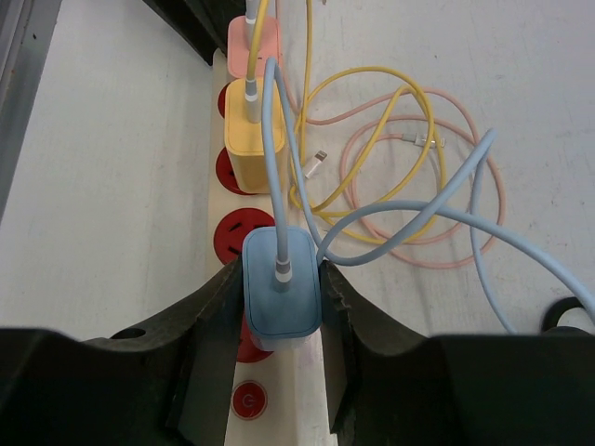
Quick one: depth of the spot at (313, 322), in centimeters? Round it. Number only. 13
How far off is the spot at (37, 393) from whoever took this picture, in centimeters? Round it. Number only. 4
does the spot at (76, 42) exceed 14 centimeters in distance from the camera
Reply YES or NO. YES.
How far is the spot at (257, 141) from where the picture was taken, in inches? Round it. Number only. 6
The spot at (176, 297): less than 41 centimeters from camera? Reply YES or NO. YES.
